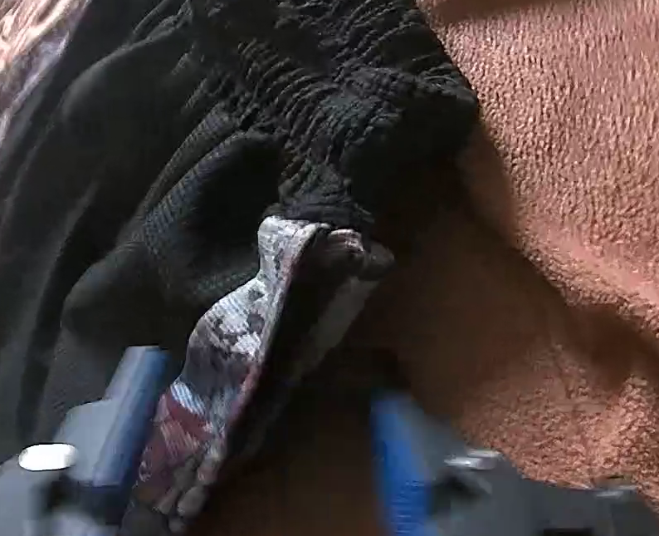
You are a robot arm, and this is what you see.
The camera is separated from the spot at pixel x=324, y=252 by 100 mm.
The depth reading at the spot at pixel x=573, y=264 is 93 mm.
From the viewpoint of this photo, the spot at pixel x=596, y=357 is 88 mm away.
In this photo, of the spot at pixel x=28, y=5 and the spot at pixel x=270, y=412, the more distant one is the spot at pixel x=28, y=5.
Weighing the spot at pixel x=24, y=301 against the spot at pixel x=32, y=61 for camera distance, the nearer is the spot at pixel x=24, y=301.
